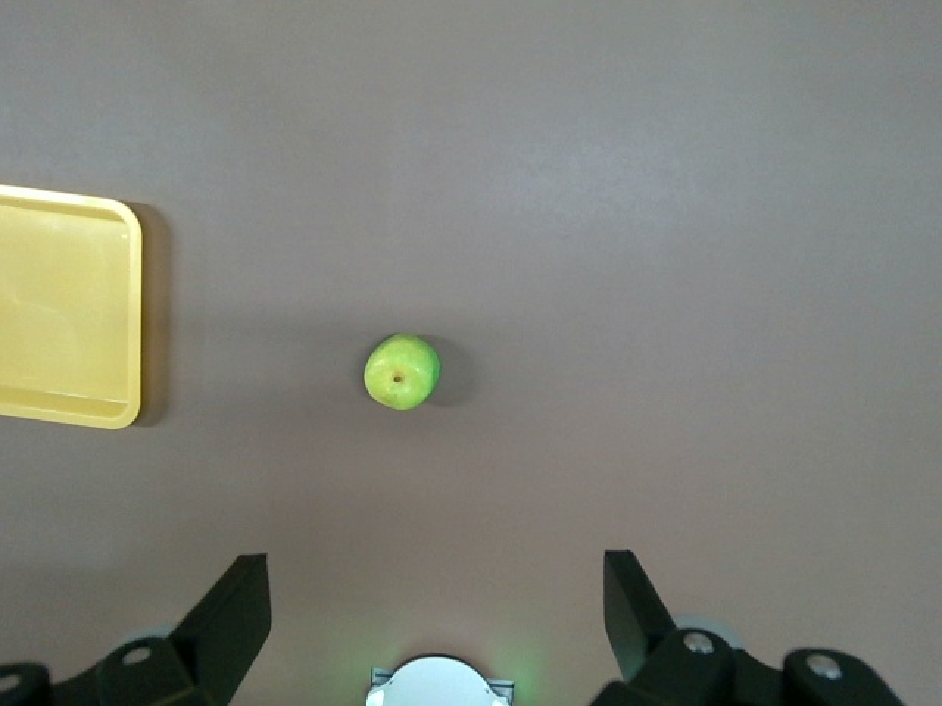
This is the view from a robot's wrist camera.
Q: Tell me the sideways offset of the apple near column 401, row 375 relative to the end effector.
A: Left by 6.2 centimeters
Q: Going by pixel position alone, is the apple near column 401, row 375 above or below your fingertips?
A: Above
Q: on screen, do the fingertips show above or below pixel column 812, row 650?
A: Above
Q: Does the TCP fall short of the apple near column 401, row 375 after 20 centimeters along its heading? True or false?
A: True
